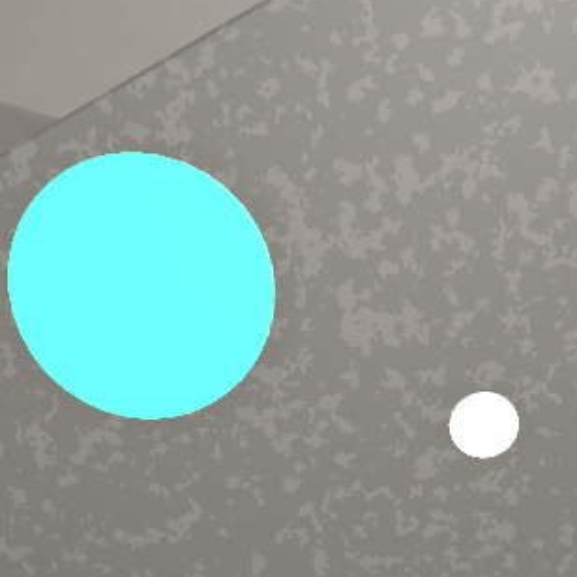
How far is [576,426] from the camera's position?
20.6 centimetres

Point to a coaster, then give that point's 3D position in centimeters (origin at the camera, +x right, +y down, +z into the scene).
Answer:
(141,285), at (-4.7, 0.0, 21.0)

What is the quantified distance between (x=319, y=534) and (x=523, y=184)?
13.9cm

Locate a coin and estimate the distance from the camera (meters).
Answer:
[484, 424], 0.207 meters

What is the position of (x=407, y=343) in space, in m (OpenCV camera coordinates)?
(0.040, 0.019, 0.208)

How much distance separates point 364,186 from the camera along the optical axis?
0.20 metres

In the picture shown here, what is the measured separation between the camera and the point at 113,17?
0.96m

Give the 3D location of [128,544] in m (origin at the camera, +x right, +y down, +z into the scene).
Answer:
(-0.059, 0.094, 0.227)

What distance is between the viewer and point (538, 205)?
198 millimetres

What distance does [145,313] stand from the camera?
21.1cm

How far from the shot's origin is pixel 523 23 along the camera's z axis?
7.57 inches

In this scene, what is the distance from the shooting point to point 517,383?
20.6 cm

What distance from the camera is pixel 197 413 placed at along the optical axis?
0.715 ft
